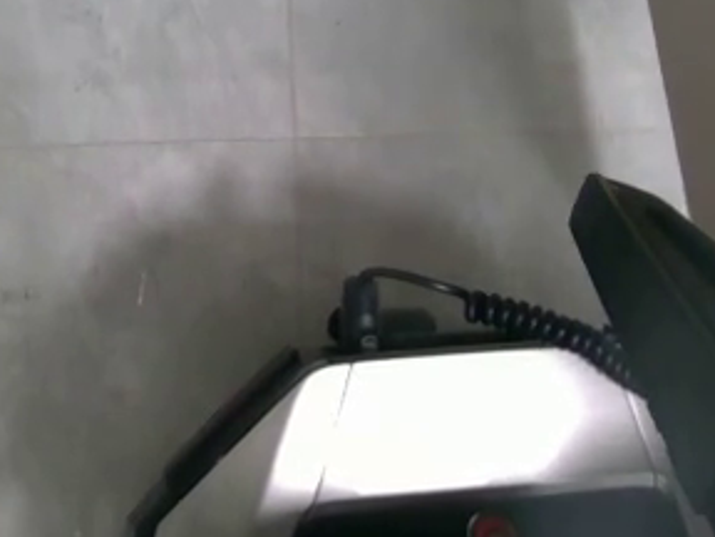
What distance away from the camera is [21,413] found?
2.267 feet

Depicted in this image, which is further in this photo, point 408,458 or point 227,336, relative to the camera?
point 227,336

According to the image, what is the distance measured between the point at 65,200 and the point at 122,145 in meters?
0.070

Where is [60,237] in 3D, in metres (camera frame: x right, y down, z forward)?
(-0.261, -0.027, 0.685)

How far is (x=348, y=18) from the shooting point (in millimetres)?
738

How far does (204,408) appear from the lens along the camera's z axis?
28.90 inches

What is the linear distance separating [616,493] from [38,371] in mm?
466

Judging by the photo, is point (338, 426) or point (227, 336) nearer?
point (338, 426)

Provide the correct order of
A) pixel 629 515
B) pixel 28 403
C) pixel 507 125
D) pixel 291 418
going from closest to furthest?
pixel 291 418 → pixel 629 515 → pixel 28 403 → pixel 507 125

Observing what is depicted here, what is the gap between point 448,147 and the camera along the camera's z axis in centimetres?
77.4

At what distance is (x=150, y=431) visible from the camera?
72.5 centimetres

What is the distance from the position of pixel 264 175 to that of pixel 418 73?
0.555ft

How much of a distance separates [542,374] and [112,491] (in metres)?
0.405

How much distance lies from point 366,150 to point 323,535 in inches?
14.25

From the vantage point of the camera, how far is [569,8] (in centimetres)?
79.3

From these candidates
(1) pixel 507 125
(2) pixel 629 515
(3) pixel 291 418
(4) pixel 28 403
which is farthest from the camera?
(1) pixel 507 125

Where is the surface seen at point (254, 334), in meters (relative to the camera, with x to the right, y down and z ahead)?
(-0.096, 0.060, 0.741)

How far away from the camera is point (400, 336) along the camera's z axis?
54.5cm

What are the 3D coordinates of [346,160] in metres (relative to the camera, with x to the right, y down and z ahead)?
(-0.014, -0.098, 0.749)

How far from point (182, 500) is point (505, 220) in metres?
0.428

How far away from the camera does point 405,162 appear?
764 mm

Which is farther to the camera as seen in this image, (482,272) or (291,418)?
(482,272)

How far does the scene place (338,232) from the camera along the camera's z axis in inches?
29.66
